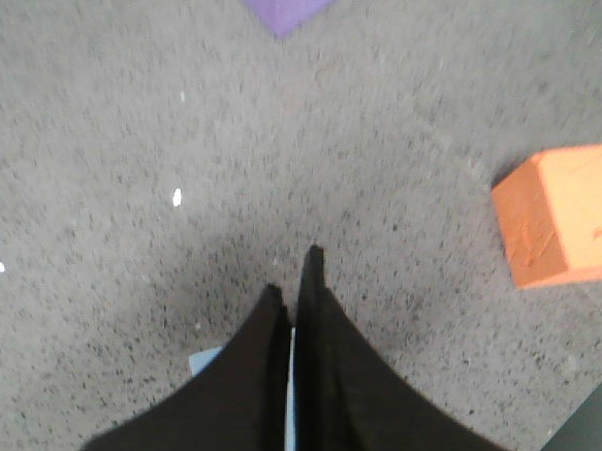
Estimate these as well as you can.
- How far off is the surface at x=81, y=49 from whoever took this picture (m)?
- Its depth is about 0.341 m.
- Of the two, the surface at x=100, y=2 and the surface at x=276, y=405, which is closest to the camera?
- Looks like the surface at x=276, y=405.
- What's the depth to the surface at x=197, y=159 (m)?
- The depth is 0.322 m.
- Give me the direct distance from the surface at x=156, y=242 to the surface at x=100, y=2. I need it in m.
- 0.179 m or so.
